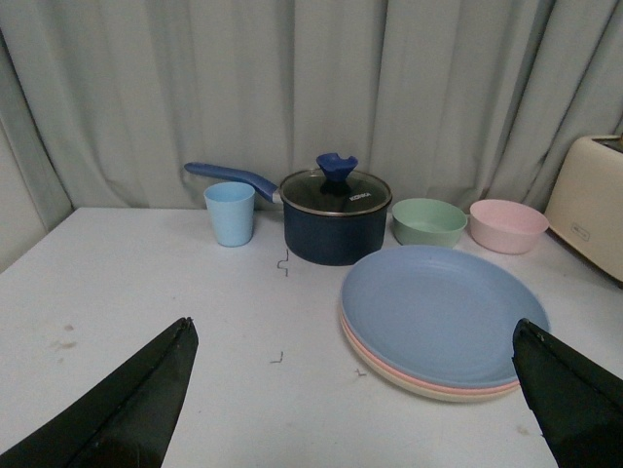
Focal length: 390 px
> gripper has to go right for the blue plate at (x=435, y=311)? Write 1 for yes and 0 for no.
1
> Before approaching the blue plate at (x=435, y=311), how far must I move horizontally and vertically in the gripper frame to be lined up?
right: 14.2cm; down: 24.2cm
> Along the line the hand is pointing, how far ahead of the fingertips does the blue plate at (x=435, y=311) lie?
28.7cm
